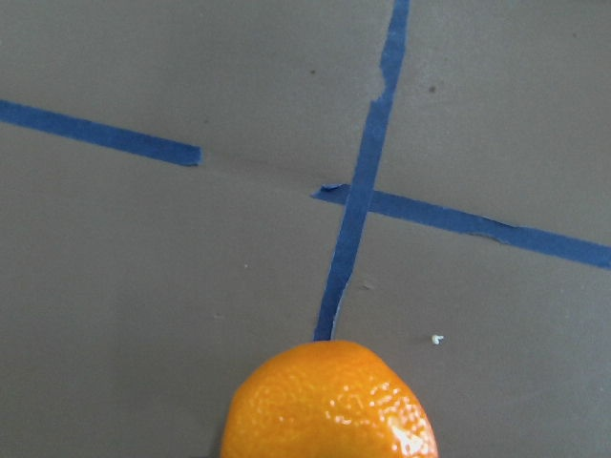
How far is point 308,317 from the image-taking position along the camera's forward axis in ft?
0.61

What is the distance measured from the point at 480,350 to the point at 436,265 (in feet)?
0.13

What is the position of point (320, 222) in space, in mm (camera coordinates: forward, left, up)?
(192, -6, 2)

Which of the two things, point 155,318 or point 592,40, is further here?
point 592,40

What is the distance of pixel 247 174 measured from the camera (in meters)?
0.20

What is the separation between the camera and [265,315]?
186mm

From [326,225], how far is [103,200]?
0.320 ft

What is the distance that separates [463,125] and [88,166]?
0.552 feet

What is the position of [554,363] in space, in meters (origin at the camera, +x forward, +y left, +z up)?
(0.184, -0.104, -0.057)

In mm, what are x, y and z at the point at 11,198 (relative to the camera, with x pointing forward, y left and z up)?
(192, 129, 13)

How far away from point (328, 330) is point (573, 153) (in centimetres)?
13.5

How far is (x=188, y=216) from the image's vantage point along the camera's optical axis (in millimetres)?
192

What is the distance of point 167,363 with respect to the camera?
18.3 centimetres

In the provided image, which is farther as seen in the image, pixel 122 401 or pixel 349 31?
pixel 349 31

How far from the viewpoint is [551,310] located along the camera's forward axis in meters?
0.19

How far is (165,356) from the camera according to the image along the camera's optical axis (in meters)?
0.18

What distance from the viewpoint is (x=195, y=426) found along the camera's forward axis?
17.9 cm

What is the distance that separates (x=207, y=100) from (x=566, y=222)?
6.62 inches

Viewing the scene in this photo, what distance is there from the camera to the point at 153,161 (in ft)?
0.64

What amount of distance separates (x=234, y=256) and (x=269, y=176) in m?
0.04
